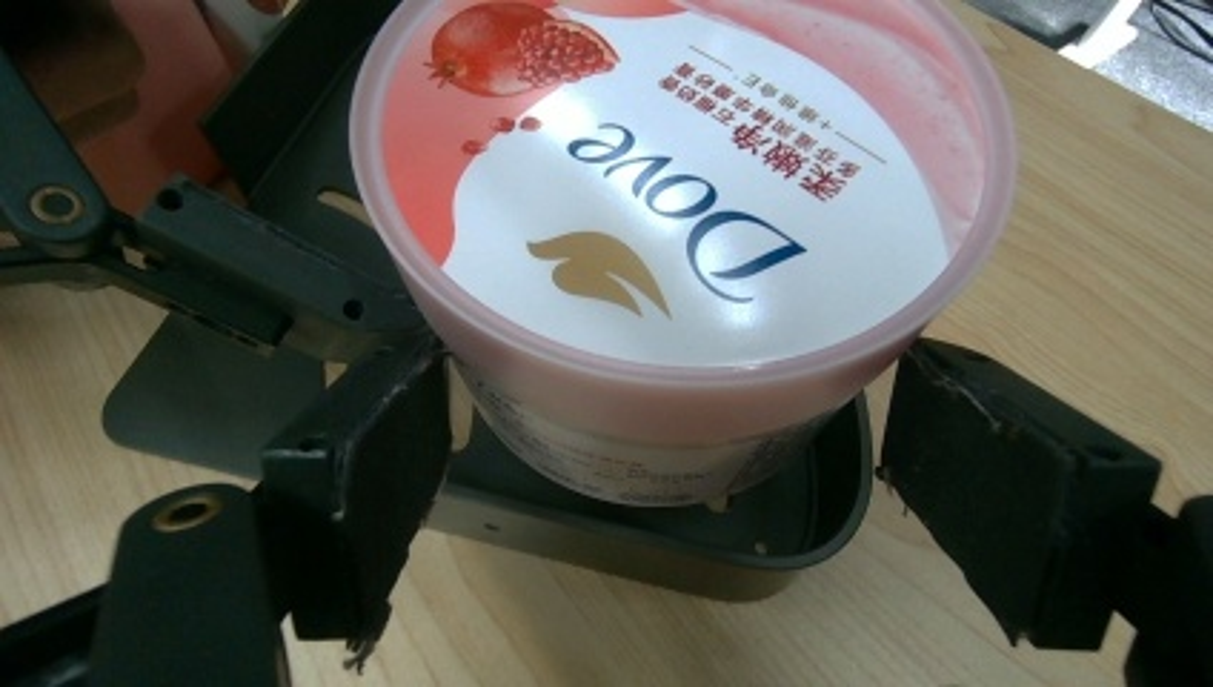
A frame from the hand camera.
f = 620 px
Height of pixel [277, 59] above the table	3.2 cm
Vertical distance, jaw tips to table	8.1 cm
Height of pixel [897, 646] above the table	0.0 cm
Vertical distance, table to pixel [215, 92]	3.6 cm
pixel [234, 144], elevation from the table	2.2 cm
